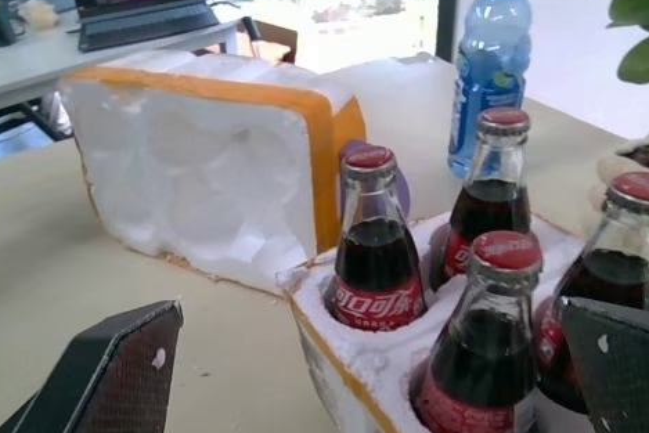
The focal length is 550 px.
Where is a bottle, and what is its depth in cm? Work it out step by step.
Pixel: (494, 47)
Opposite edges: (455, 66), (525, 72)
Span in the image = √((525 − 455)² + (72 − 66)²) = 70 px
Physical span ≈ 6.8 cm
Depth = focal length × physical span ÷ span in the image = 550 × 6.8 ÷ 70 = 53.4 cm
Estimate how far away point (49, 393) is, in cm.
6.6
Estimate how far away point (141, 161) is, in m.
0.46
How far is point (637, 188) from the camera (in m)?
0.23
